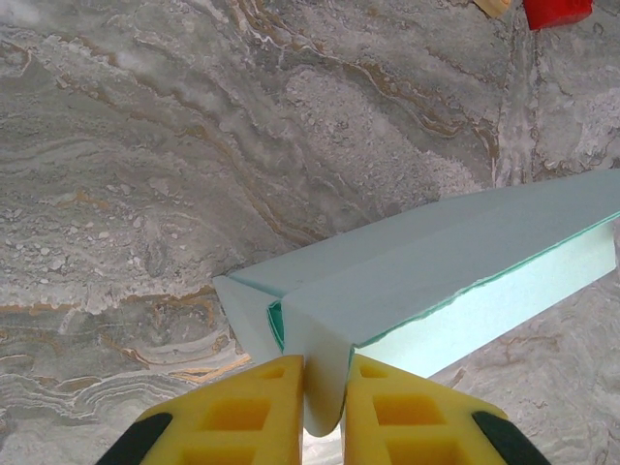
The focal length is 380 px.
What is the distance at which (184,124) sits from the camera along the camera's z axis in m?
0.195

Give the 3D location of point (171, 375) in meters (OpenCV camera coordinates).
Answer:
(-0.071, 0.071, 0.188)

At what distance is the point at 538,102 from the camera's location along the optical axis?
30.1cm

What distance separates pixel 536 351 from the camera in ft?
0.944

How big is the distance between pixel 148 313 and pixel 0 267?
0.064 meters

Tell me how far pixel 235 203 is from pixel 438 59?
176 mm

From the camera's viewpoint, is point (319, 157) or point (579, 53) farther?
point (579, 53)

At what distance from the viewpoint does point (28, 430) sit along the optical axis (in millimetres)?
164

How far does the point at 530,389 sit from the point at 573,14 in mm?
292

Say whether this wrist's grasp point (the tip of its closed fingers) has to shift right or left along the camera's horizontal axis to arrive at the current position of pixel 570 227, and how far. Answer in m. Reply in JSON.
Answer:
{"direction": "right", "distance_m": 0.069}

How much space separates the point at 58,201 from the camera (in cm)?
17.2

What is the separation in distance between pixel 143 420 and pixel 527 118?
0.327m

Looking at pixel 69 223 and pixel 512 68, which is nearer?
pixel 69 223

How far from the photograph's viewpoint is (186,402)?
0.220ft

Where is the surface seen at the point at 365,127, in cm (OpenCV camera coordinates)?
(3.2, -6.6, 23.8)

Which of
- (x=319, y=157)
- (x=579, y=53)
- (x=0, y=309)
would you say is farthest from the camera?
(x=579, y=53)

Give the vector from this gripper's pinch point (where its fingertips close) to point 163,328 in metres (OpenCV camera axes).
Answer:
(-0.076, 0.012, 0.095)

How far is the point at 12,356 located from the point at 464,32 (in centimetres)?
33.1

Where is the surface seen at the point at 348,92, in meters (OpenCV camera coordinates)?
(0.021, -0.087, 0.234)

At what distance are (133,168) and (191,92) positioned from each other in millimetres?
50

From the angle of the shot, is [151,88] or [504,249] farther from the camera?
[151,88]

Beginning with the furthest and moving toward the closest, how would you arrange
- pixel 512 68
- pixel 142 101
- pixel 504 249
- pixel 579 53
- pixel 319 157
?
pixel 579 53 → pixel 512 68 → pixel 319 157 → pixel 142 101 → pixel 504 249

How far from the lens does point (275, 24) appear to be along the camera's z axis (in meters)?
0.217

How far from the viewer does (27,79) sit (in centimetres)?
17.0

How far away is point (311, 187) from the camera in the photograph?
22.2 cm

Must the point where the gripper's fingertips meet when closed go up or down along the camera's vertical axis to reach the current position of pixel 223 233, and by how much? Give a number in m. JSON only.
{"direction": "up", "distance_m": 0.035}

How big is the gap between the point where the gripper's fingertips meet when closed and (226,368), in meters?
0.121
